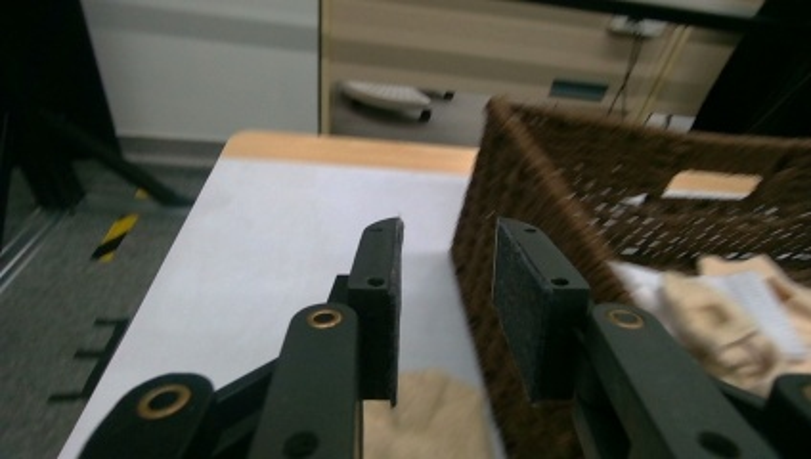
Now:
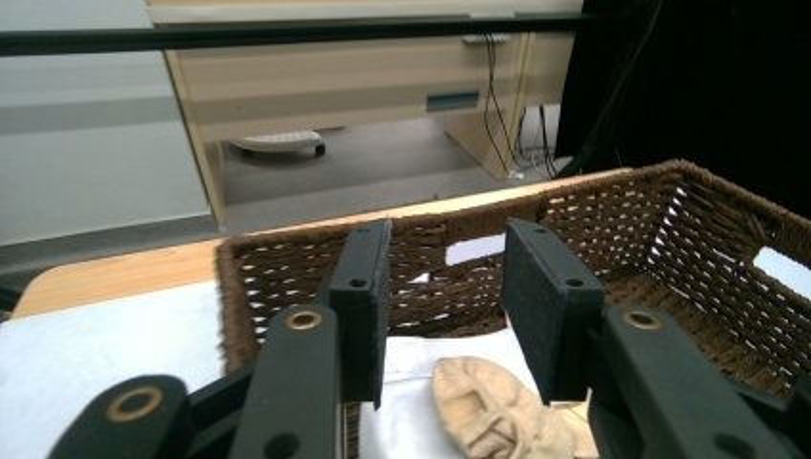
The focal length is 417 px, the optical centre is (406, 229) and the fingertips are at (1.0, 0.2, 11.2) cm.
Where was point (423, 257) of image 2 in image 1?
[651, 174]
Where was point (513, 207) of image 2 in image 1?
[759, 147]
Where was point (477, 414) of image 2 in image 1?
[721, 326]
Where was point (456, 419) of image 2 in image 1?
[700, 324]
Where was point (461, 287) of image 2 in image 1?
[670, 222]
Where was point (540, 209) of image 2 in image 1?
[782, 159]
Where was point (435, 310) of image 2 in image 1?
[632, 240]
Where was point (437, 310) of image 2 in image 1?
[633, 241]
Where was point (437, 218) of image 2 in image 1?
[683, 137]
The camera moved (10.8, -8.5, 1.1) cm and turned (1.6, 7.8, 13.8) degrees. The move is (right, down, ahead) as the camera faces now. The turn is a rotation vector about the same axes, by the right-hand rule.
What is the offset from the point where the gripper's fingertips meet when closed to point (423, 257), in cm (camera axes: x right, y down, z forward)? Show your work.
Same point in image 1: (651, 174)
Lens distortion: small
With the camera's turn undone = (651, 174) rotated by (-1.6, -7.8, -13.8) degrees = (562, 142)
Disparity in x = 562 − 423 = 139 px
Pixels from centre = 562 − 406 = 156 px
Depth = (focal length × move right − pixels from centre × move ahead) ÷ disparity = (417 × 10.8 − 156 × 1.1) ÷ 139 = (4503.6 − 171.6) ÷ 139 = 4332 ÷ 139 = 31.2 cm
Right of the camera = (x − centre x) × depth ÷ focal length = (423 − 406) × 31.2 ÷ 417 = 1.3 cm
Down from the camera = (y − centre y) × depth ÷ focal length = (257 − 229) × 31.2 ÷ 417 = 2.1 cm
Offset = (right, down, depth) − fingertips = (1.3, 2.1, 31.2) − (1.0, 0.2, 11.2) = (0.3, 1.9, 20.0) cm
Between the fingers? no
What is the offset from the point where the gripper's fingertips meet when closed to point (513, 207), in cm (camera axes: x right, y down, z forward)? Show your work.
Same point in image 1: (759, 147)
Lens distortion: small
With the camera's turn undone = (759, 147) rotated by (-1.6, -7.8, -13.8) degrees = (645, 99)
Disparity in x = 645 − 513 = 132 px
Pixels from centre = 645 − 406 = 239 px
Depth = (focal length × move right − pixels from centre × move ahead) ÷ disparity = (417 × 10.8 − 239 × 1.1) ÷ 132 = (4503.6 − 262.9) ÷ 132 = 4240.7 ÷ 132 = 32.1 cm
Right of the camera = (x − centre x) × depth ÷ focal length = (513 − 406) × 32.1 ÷ 417 = 8.2 cm
Down from the camera = (y − centre y) × depth ÷ focal length = (207 − 229) × 32.1 ÷ 417 = -1.7 cm
Offset = (right, down, depth) − fingertips = (8.2, -1.7, 32.1) − (1.0, 0.2, 11.2) = (7.2, -1.9, 20.9) cm
Between the fingers? no
